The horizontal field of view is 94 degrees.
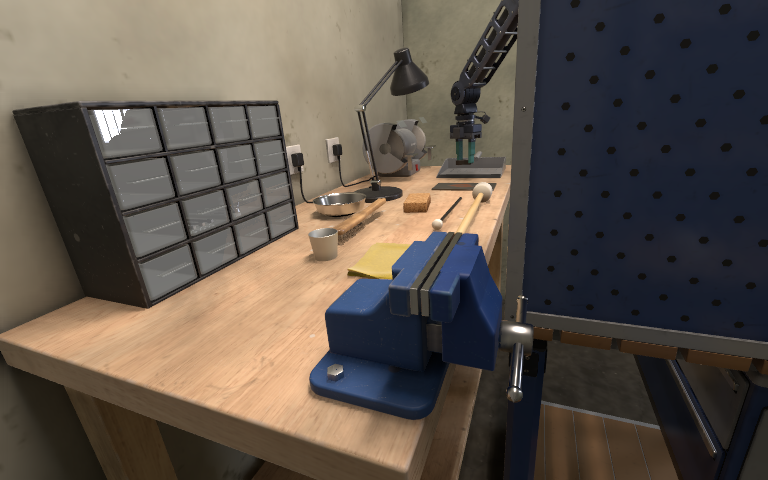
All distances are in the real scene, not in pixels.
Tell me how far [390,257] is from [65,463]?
64.9 centimetres

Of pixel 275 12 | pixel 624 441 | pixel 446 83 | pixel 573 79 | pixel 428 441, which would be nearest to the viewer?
pixel 428 441

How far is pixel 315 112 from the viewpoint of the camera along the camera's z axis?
1.209 m

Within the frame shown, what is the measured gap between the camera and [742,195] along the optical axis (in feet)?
1.217

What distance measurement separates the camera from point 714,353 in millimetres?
428

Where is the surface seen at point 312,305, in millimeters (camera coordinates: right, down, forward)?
(-105, 96, 525)

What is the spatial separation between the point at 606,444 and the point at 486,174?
94.8 centimetres

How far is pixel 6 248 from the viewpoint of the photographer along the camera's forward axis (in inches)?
20.36

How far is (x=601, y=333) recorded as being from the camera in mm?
471

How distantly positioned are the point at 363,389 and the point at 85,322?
0.460 meters

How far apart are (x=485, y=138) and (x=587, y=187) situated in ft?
5.266

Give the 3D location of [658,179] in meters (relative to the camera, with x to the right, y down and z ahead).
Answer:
(0.301, -0.066, 0.393)

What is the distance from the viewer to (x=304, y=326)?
18.65 inches

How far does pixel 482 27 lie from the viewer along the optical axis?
1755mm

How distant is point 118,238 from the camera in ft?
1.696

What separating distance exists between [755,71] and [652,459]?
1109mm

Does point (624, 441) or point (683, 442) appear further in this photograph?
point (624, 441)

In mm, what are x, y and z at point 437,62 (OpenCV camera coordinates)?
(282, -934, 1885)

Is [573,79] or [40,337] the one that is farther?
[40,337]

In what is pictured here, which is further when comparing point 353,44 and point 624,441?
point 353,44

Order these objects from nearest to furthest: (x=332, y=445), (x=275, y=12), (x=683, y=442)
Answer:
(x=332, y=445) < (x=683, y=442) < (x=275, y=12)

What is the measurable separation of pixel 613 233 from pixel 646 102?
14.6cm

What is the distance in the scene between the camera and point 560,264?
0.464 m
